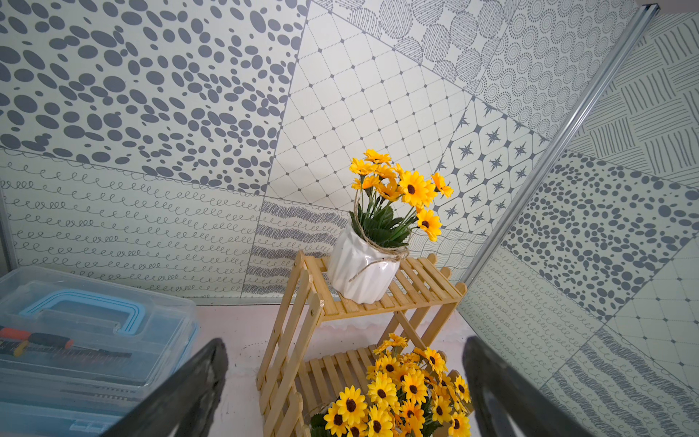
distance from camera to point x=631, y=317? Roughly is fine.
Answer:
0.58 m
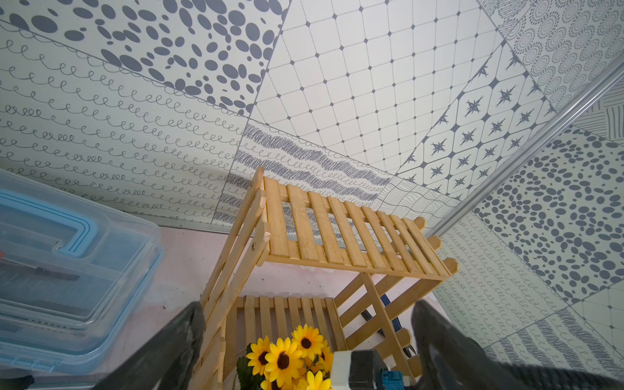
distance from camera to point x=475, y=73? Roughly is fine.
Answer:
0.47 m
